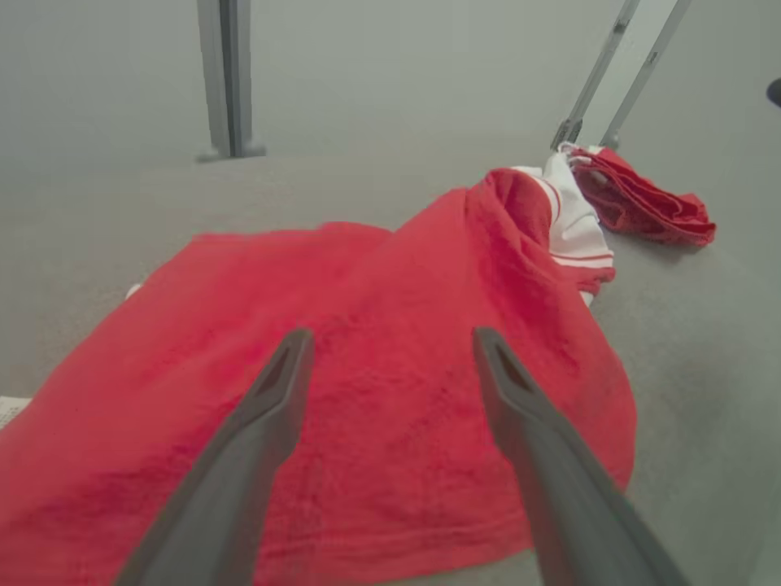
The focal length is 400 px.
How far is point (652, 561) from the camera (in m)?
0.052
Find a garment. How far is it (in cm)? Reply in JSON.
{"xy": [640, 210], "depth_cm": 39.2}
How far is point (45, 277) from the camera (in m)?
0.226
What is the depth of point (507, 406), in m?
0.079
